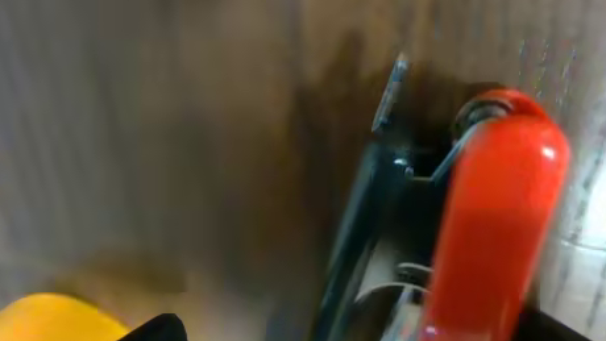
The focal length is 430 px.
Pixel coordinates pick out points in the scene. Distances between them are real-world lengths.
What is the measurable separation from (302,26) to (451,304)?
55 millimetres

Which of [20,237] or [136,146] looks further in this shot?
[20,237]

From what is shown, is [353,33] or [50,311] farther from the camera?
[50,311]

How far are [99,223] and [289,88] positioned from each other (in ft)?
0.20

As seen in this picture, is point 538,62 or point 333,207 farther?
point 333,207

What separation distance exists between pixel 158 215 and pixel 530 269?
81 mm

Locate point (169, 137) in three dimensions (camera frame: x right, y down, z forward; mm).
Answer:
(-29, -7, 96)

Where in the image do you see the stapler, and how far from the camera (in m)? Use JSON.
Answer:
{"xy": [489, 245], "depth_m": 0.061}

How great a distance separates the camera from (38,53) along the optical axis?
3.86 inches

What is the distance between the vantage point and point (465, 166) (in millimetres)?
58

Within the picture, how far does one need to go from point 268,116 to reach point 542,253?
0.06 meters

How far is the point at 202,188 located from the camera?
9.8 cm

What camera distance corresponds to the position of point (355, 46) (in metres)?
0.08

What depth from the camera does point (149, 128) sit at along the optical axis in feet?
0.32

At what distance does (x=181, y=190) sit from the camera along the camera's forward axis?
100 mm

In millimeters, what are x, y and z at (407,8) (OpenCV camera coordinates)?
(18, -28, 73)

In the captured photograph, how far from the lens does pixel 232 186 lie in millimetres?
96

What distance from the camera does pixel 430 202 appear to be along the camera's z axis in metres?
0.07
